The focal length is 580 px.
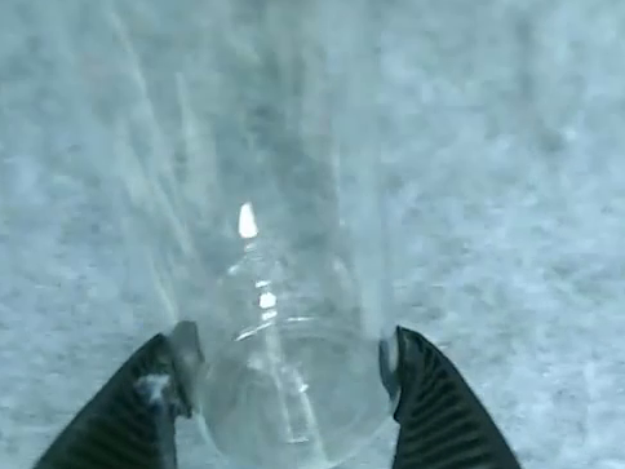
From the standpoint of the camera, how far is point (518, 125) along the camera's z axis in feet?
0.333

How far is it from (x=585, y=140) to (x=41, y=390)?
131 millimetres

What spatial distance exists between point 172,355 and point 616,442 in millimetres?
118

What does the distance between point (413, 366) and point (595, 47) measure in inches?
2.47

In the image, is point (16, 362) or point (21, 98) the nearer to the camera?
point (21, 98)

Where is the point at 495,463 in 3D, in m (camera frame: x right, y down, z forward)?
(0.027, 0.033, 0.085)

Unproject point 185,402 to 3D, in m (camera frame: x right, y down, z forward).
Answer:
(-0.023, 0.031, 0.106)

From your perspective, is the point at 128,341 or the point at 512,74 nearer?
the point at 512,74

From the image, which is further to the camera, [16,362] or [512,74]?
[16,362]

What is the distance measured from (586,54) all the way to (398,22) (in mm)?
31

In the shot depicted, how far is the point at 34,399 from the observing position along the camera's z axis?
0.142 metres

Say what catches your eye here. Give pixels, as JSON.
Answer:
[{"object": "clear bottle", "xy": [260, 264]}]

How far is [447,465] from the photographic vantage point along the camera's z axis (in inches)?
3.43

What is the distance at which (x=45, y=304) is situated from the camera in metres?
0.126

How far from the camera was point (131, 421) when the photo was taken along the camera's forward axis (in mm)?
94

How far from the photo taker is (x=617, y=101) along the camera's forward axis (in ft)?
0.324

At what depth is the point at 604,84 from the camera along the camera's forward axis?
9.7 cm

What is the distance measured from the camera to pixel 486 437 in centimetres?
9.0
